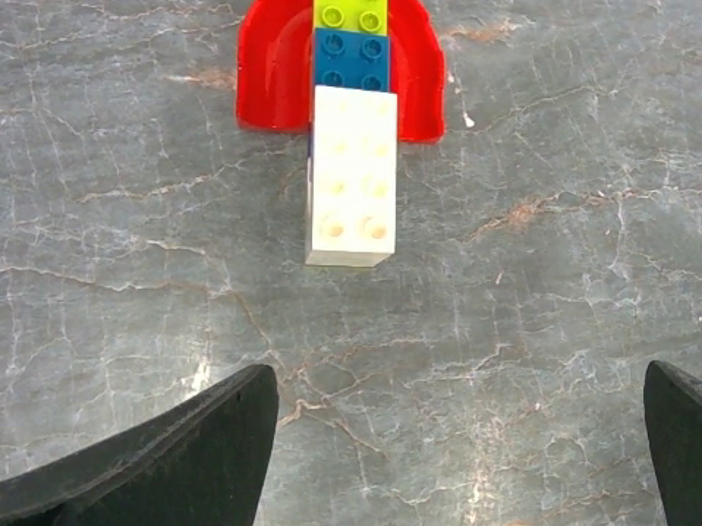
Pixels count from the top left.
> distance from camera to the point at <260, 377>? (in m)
about 0.142 m
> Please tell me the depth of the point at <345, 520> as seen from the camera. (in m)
about 0.311 m
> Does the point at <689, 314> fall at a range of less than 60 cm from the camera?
yes
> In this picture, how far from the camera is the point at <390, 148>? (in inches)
about 9.9 in
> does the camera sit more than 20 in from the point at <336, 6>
no
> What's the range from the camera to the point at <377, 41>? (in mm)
about 273 mm
